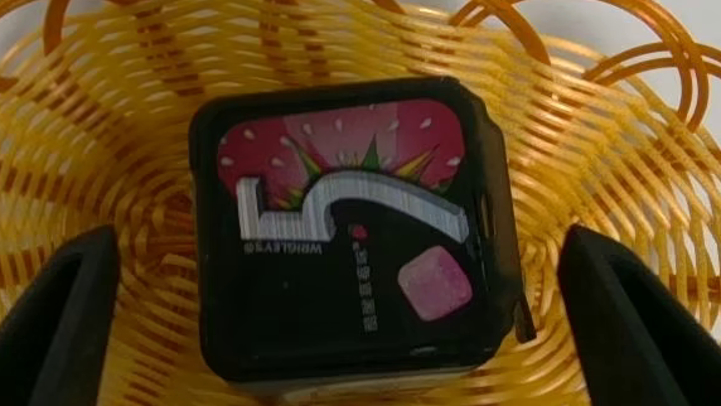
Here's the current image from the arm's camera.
> In this picture, how far from the camera is the yellow basket at <661, 172>, in m? Format: JSON
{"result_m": 0.179}
> Of the surface at <629, 125> and the surface at <251, 346>, which one is farther from the camera? Format: JSON
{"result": "surface at <629, 125>"}
> From this vantage point, how far off is the surface at <512, 149>, in m? Format: JSON
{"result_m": 0.188}
> how far away is the surface at <146, 87> from the camera in this shot
Answer in m. Format: JSON
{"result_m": 0.180}
> Tell me the distance from the viewpoint to the surface at <363, 19>. Answer in m. Format: JSON
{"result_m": 0.178}
> Please compute the straight-line distance between the surface at <363, 19> and the yellow basket at <661, 172>. Answer in m. Format: JSON
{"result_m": 0.069}
> How far away from the viewer does the surface at <51, 85> sit, in m? Format: JSON
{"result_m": 0.174}
